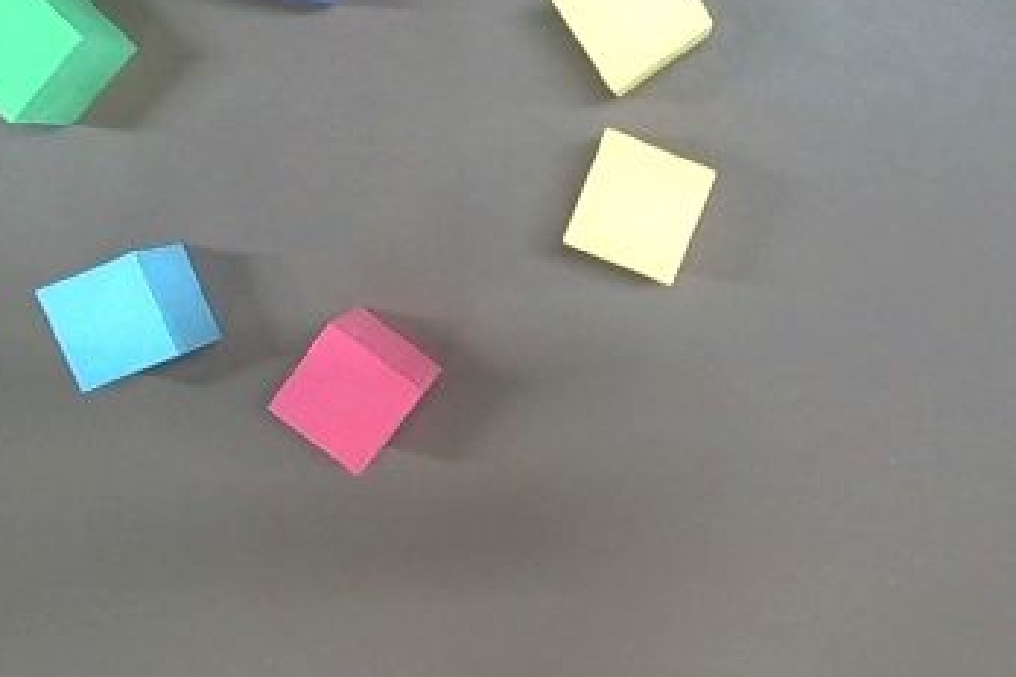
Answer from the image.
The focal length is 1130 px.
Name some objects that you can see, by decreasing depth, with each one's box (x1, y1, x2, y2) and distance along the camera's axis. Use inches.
- pink cube: [269, 309, 441, 476], 23.4 in
- light blue cube: [35, 245, 219, 391], 23.2 in
- yellow cube: [563, 128, 715, 286], 22.5 in

